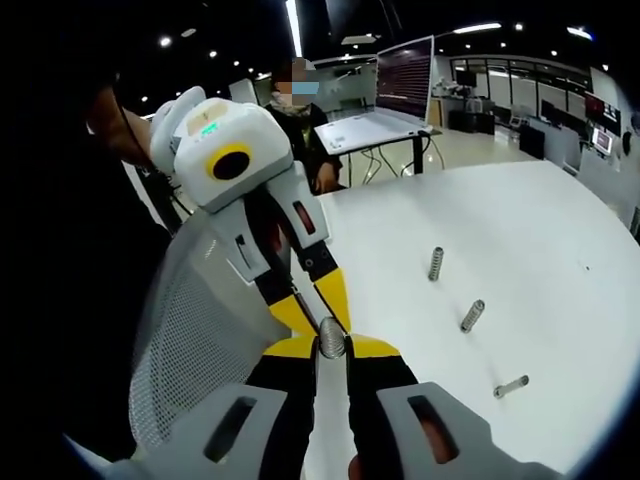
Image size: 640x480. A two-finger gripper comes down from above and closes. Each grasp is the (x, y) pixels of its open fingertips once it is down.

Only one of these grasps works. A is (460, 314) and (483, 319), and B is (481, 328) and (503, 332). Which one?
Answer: A

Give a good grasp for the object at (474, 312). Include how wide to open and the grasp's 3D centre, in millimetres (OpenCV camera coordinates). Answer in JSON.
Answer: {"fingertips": [[469, 307], [474, 329]], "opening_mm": 31, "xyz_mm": [171, 87, 199]}

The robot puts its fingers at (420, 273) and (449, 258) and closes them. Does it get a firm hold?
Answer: Yes

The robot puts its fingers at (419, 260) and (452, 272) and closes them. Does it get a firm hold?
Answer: Yes

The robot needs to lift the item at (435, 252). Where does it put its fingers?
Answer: [[425, 274], [445, 257]]

